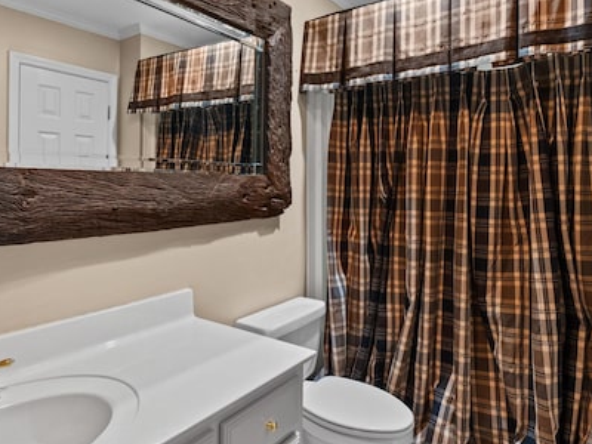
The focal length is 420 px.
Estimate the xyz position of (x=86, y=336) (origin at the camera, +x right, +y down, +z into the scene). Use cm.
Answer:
(-63, 34, 126)

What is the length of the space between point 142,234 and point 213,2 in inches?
35.8

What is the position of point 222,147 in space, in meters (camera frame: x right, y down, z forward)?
(-0.30, -0.30, 1.66)

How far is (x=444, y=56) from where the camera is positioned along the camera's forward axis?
1.81 metres

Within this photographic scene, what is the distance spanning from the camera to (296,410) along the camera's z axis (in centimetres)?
132

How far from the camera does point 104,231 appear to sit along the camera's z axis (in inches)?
49.7

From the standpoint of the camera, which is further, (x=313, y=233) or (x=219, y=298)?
(x=313, y=233)

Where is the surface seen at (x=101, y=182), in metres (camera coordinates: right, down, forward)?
(-0.59, -0.12, 1.24)

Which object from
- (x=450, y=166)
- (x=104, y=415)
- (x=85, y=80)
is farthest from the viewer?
(x=450, y=166)

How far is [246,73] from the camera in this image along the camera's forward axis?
1752 mm

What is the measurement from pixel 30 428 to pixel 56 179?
619 mm

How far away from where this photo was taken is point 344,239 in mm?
2276

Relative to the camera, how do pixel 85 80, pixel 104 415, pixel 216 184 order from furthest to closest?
1. pixel 216 184
2. pixel 85 80
3. pixel 104 415

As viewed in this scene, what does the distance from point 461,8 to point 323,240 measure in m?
1.27

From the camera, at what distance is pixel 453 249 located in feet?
6.50

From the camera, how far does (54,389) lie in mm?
1045

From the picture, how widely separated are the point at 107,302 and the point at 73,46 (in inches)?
30.9

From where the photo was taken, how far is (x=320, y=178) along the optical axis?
2298 millimetres

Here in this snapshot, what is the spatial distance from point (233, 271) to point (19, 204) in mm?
894

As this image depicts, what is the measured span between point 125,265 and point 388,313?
4.23ft

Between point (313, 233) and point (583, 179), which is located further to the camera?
point (313, 233)

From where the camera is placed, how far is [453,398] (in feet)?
6.48

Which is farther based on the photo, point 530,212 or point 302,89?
point 302,89
